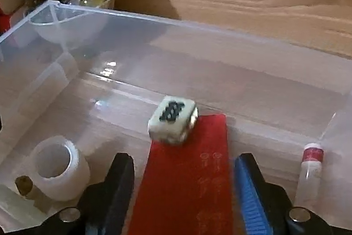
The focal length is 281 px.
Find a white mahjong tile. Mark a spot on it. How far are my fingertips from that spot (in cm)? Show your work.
Where the fingertips would meet: pixel (184, 169), depth ≈ 12.9 cm
White mahjong tile: pixel (174, 119), depth ≈ 19.8 cm
Forward = object depth − fingertip depth = 19.8 − 12.9 = 6.9 cm
Right of the fingertips ≈ -0.7 cm
Down from the fingertips ≈ -1.7 cm
Distance = √(forward² + right² + down²) = √(6.9² + (-0.7)² + (-1.7)²) = 7.1 cm
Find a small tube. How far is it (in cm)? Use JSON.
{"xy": [310, 168], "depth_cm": 16.7}
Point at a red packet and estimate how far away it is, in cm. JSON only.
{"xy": [187, 214], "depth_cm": 14.3}
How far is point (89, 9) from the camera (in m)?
0.209
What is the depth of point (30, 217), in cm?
15.2
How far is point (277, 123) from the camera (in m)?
0.209
